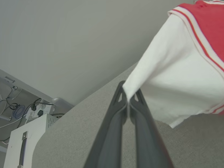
The spot at (1, 114) is farther from the camera than the white cabinet at (23, 145) by 548mm.
The spot at (22, 94) has a depth from the camera of 1320mm.
From where the picture was taken, the spot at (72, 81) is about 617mm away.
The estimated depth of the spot at (135, 5) from the camera is 464mm.
Checking the spot at (114, 8) against the spot at (72, 159), the farther from the camera turns out to be the spot at (114, 8).
Looking through the camera, the spot at (76, 35) is about 472mm away.
